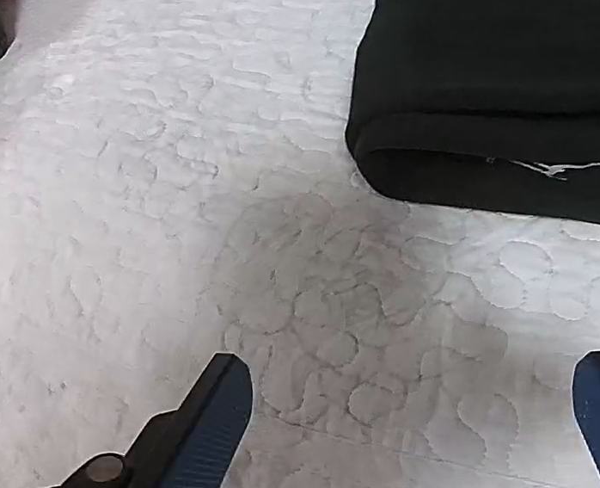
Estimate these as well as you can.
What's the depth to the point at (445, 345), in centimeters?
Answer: 19.0 centimeters
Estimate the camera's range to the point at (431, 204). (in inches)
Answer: 8.4 inches
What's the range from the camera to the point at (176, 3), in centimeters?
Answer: 35.7 centimeters
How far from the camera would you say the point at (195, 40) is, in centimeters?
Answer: 32.3 centimeters
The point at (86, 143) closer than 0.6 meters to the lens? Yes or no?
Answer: Yes
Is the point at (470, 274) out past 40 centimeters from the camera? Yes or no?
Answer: No
